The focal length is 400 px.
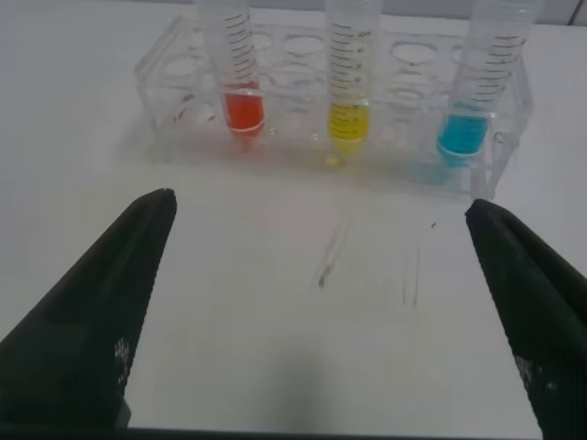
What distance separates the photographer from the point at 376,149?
282mm

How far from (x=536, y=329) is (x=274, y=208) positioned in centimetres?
20.0

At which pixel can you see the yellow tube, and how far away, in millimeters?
(349, 80), 231 millimeters

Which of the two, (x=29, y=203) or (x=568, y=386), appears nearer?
(x=568, y=386)

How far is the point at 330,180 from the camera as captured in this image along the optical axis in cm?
28.6

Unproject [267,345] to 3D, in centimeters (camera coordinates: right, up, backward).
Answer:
(-1.4, -6.7, -21.3)

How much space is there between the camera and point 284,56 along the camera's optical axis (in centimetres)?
26.4

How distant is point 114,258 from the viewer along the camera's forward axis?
0.089m

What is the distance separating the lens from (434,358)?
0.205 m

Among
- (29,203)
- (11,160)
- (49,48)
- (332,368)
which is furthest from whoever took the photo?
(49,48)

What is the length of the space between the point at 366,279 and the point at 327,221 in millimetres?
48

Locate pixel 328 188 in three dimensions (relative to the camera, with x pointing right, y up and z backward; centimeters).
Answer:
(2.5, 2.2, -28.1)

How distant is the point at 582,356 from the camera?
0.073 metres

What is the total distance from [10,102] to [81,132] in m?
0.099

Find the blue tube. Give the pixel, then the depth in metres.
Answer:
(476, 92), 0.220 metres

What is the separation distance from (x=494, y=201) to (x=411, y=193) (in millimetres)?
55

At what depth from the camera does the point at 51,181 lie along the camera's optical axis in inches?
11.73

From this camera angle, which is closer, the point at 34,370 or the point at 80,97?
the point at 34,370

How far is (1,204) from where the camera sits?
0.285 meters
